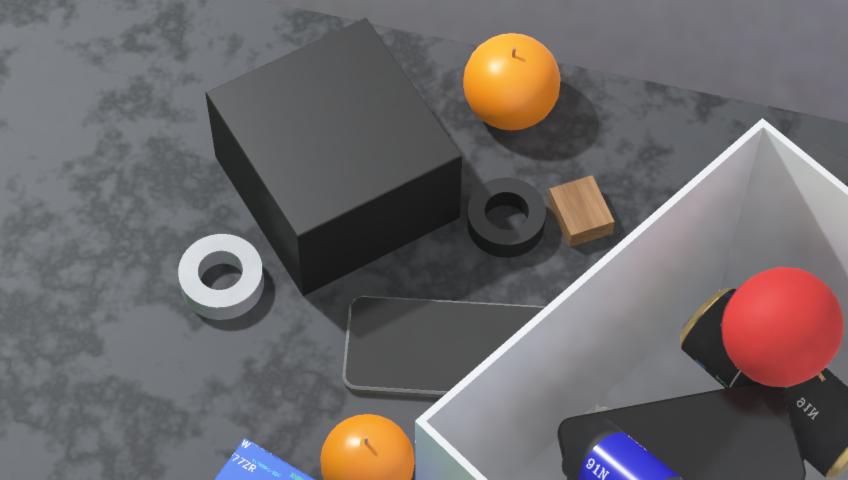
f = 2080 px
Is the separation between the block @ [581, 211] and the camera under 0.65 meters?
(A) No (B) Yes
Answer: A
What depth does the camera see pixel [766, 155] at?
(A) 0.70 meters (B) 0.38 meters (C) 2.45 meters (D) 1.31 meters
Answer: D
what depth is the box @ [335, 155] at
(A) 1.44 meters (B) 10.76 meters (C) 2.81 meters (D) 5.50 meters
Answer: A
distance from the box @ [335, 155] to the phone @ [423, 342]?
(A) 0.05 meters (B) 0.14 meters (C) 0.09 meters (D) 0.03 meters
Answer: B
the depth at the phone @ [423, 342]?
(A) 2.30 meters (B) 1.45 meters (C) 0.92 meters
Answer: B
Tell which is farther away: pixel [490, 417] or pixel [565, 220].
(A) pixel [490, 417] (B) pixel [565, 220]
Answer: B
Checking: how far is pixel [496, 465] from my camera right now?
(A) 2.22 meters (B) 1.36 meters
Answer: B
